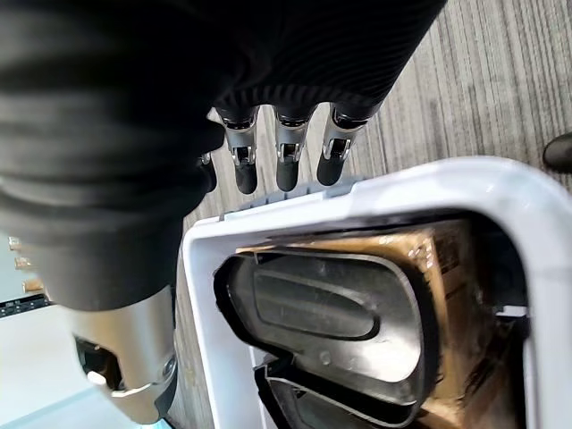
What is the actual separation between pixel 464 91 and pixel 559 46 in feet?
0.505

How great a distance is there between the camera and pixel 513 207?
6.29 inches

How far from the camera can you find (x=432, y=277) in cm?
20.6

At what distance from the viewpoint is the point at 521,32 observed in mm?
506

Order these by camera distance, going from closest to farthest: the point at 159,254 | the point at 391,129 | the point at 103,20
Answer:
the point at 103,20 → the point at 159,254 → the point at 391,129

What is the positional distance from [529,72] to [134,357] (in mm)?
741

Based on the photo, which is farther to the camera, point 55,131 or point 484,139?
point 484,139

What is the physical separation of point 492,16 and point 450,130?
0.209 m

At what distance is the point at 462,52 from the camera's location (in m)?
0.568

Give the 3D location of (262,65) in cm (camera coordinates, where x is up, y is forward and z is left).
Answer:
(3.6, 6.3, 0.2)

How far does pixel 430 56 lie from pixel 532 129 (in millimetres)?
246

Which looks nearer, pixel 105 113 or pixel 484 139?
pixel 105 113

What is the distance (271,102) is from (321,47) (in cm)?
2.3

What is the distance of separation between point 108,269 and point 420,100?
2.419ft

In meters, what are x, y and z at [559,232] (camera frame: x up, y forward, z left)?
(-0.002, 0.148, -0.152)

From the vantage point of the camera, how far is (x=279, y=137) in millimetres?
166

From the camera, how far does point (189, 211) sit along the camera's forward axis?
0.224 ft

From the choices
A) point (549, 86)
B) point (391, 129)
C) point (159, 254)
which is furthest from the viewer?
point (391, 129)

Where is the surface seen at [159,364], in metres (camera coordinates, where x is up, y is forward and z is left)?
(-0.041, 0.085, 0.034)

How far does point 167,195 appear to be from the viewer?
6.1cm

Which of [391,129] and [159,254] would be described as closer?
[159,254]

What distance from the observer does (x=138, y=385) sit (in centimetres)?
8.4

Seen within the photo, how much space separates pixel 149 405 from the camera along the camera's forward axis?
0.091 metres
